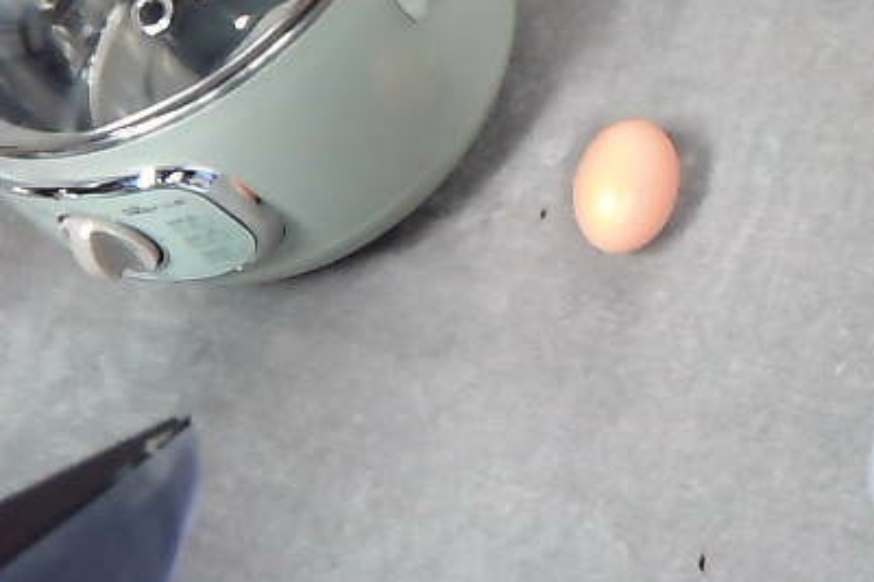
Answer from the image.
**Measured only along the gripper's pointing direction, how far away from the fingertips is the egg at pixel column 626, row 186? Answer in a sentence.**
For the fingertips to be even with the egg at pixel column 626, row 186, the arm must advance 0.27 meters.

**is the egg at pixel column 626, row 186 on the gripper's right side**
yes

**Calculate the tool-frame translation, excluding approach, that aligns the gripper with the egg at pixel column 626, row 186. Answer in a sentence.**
In the gripper's frame, pointing the fingers straight at the egg at pixel column 626, row 186 calls for a shift of 0.03 meters right and 0.04 meters down.

